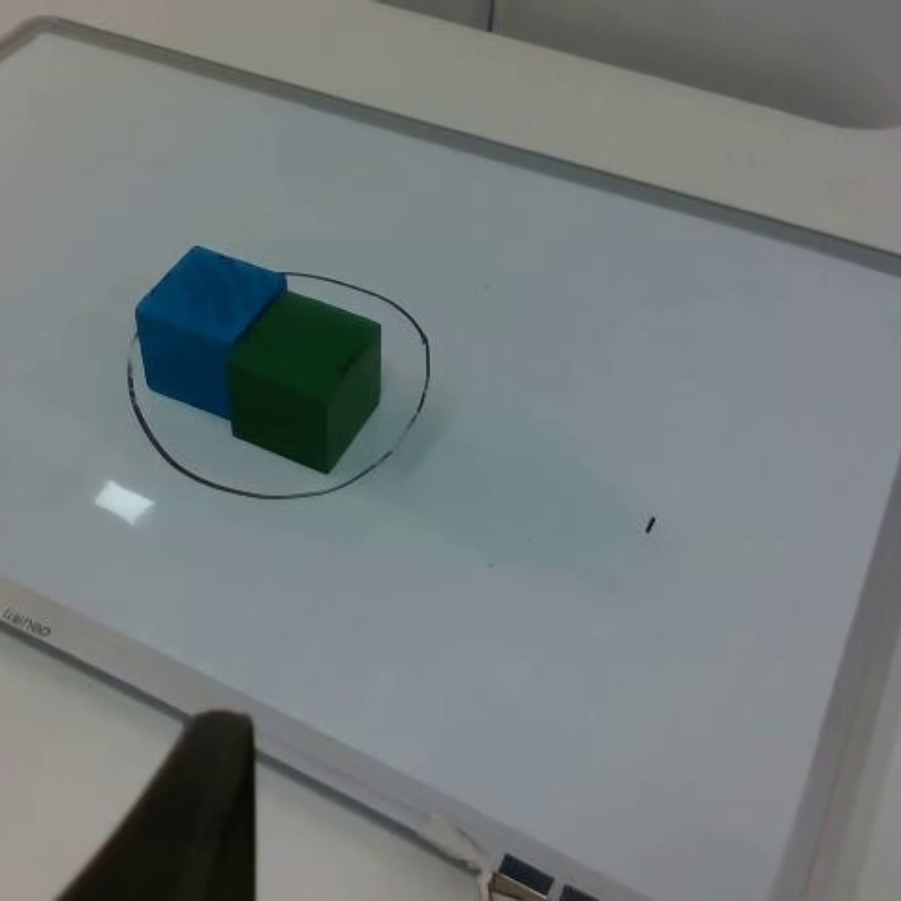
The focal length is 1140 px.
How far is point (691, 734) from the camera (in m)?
0.414
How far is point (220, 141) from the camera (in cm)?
66.8
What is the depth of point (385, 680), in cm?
42.9
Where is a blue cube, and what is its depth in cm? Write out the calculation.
Position in the image: (201, 320)
Edge pixels: (168, 394), (230, 258)
Span in pixels = √((230 - 168)² + (394 - 258)²) = 149 px
Physical span ≈ 6.7 cm
Distance from the camera = focal length · physical span / span in pixels = 1140 · 6.7 / 149 = 51.3 cm
